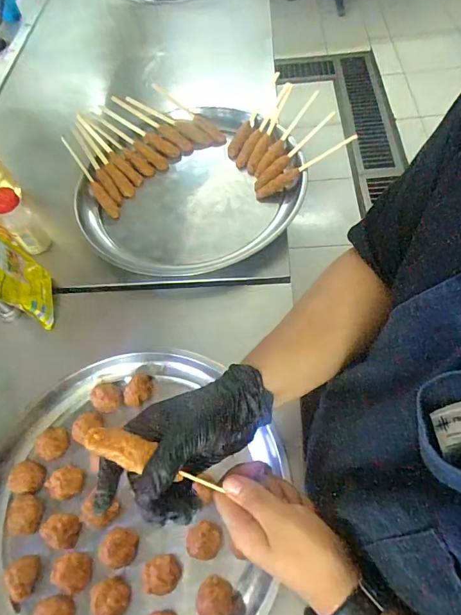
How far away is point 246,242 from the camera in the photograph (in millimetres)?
734

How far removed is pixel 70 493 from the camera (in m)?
0.544

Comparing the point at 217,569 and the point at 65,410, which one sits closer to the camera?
the point at 217,569

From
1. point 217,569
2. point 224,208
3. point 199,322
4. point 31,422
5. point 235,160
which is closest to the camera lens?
point 217,569

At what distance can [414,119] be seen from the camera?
2133 mm

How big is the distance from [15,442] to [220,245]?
0.430 m

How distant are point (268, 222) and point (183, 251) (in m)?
0.162

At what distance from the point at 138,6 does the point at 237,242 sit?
42.65 inches

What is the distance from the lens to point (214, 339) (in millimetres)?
700

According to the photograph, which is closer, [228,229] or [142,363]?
[142,363]

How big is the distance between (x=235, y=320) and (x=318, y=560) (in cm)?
42.4

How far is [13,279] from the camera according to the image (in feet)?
2.105

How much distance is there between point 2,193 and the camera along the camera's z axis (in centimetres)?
69.7

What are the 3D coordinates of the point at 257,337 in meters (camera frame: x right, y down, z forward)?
(0.047, 0.050, 0.702)

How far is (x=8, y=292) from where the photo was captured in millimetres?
639

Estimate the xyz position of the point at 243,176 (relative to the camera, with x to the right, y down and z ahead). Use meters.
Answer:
(0.027, -0.267, 0.831)

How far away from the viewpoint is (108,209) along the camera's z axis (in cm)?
79.3

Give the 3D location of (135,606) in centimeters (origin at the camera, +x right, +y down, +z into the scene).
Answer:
(-11.1, 35.3, 50.9)

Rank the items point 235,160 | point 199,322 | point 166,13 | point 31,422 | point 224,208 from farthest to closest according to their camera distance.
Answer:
point 166,13, point 235,160, point 224,208, point 199,322, point 31,422

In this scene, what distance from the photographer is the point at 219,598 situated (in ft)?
1.533

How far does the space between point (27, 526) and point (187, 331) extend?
0.334 m

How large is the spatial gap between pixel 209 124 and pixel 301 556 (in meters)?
0.833

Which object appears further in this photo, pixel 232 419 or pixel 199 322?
pixel 199 322
